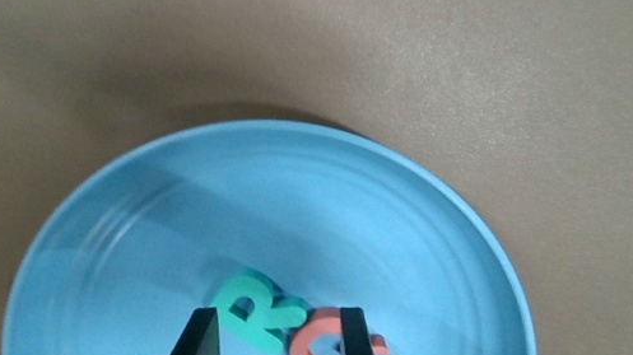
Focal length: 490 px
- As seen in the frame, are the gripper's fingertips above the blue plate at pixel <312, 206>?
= no
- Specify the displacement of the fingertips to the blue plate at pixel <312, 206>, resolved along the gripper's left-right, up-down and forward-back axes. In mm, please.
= right: 12; up: 36; forward: 27
